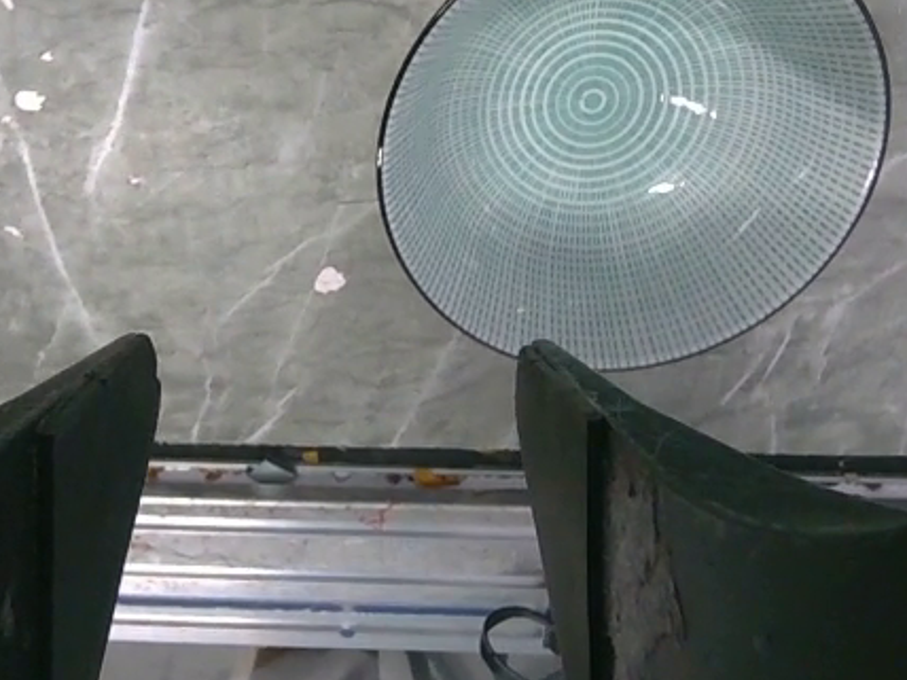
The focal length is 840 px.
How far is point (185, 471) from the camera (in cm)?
32.4
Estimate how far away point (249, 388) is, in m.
0.298
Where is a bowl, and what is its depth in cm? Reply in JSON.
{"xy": [636, 121], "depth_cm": 22.1}
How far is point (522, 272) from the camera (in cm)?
22.1
